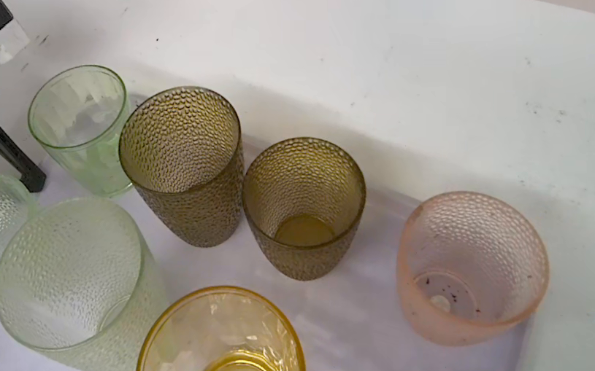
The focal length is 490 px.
From the lens, the spot at column 437, row 73 is about 44.7cm away.
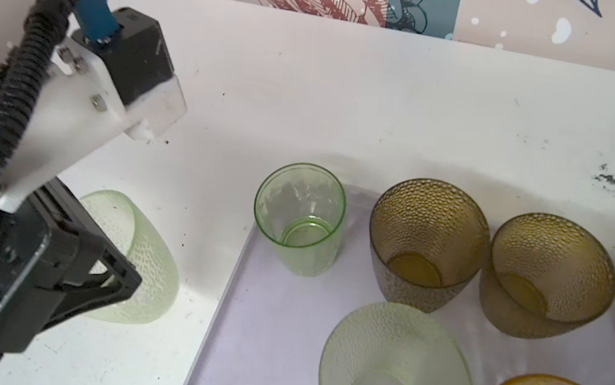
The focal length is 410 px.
From the lens, the spot at column 523, row 29 is about 49.2cm away.
